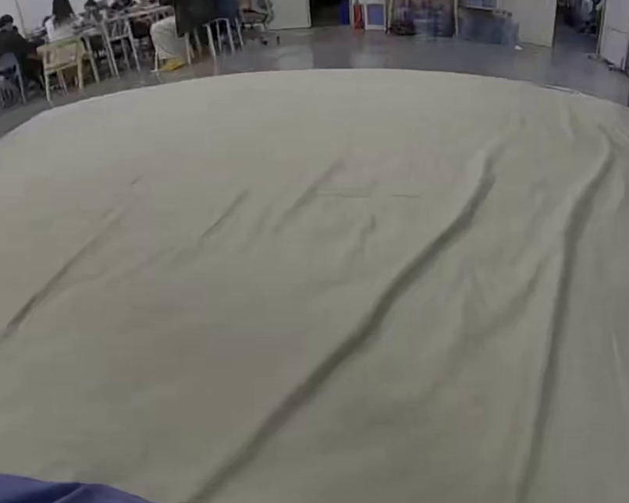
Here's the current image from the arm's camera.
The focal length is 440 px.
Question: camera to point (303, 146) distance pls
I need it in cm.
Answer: 73 cm.

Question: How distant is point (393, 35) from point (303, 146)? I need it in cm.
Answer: ~604 cm

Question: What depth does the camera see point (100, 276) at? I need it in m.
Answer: Looks like 0.47 m.

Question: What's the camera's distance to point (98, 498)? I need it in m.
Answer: About 0.23 m from the camera.

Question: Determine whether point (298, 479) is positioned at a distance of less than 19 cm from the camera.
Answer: No.

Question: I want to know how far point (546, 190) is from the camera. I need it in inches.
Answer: 23 in from the camera.

